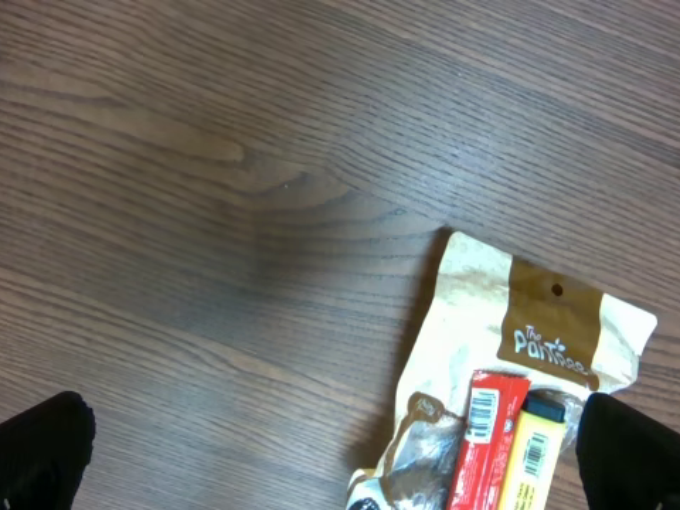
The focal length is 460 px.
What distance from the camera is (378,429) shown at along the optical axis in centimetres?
31.1

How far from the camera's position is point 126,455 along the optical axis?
12.23 inches

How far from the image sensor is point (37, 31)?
25.3cm

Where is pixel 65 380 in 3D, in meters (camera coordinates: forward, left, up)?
(0.298, 0.182, -0.083)

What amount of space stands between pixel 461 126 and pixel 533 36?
63 mm

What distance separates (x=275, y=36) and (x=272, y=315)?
0.165 m

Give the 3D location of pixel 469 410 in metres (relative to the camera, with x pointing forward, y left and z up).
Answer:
(0.271, -0.076, -0.091)

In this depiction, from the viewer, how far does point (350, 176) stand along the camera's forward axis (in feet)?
0.901

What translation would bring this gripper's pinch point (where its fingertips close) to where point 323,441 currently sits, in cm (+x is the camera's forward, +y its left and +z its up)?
(21.6, 0.7, -9.2)

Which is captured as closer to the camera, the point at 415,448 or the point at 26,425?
the point at 26,425

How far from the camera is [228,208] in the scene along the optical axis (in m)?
0.277

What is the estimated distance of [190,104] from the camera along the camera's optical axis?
0.864ft

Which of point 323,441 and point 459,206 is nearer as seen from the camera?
point 459,206

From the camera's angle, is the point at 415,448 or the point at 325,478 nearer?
the point at 415,448

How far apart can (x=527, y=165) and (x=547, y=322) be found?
3.68 inches

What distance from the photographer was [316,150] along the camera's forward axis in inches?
10.67

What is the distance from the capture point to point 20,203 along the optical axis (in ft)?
0.893

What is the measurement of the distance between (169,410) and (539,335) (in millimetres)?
239

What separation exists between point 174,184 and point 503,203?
0.198 metres

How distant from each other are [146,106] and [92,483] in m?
0.259

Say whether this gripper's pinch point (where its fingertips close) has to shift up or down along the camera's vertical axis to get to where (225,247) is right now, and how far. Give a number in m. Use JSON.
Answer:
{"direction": "up", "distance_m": 0.039}

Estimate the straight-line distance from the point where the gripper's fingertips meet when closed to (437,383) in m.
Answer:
0.192

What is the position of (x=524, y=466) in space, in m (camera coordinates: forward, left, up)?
(0.269, -0.107, -0.123)

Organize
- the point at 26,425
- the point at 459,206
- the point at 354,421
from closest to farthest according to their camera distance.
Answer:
the point at 26,425
the point at 459,206
the point at 354,421

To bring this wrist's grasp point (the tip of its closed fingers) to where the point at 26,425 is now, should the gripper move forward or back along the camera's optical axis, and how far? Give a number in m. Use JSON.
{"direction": "back", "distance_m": 0.020}

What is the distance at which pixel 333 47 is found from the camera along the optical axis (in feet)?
0.851

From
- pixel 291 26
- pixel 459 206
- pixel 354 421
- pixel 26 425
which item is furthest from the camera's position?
pixel 354 421
